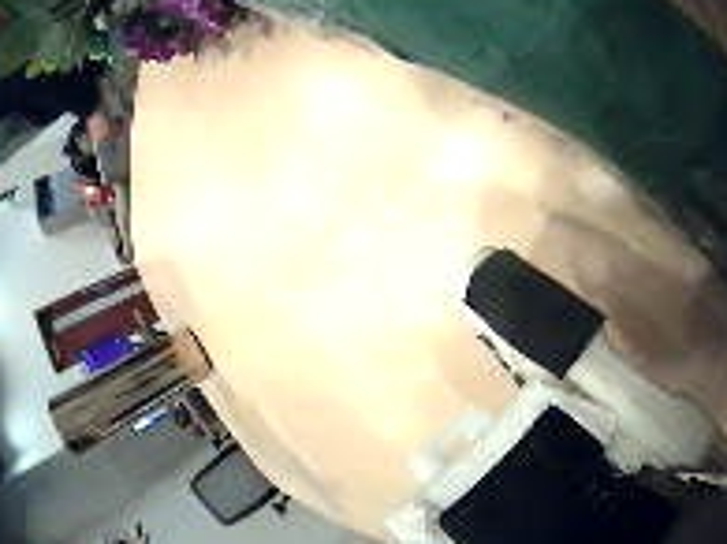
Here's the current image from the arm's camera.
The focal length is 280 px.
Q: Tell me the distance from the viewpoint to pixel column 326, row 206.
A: 13.7 centimeters from the camera.
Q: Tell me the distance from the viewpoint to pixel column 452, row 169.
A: 9.2 centimeters from the camera.
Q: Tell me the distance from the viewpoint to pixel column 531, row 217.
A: 8.2 centimeters from the camera.
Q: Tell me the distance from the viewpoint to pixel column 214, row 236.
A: 23.6 centimeters from the camera.
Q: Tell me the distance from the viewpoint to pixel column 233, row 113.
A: 15.7 centimeters from the camera.
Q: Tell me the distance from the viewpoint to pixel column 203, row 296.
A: 32.2 centimeters from the camera.
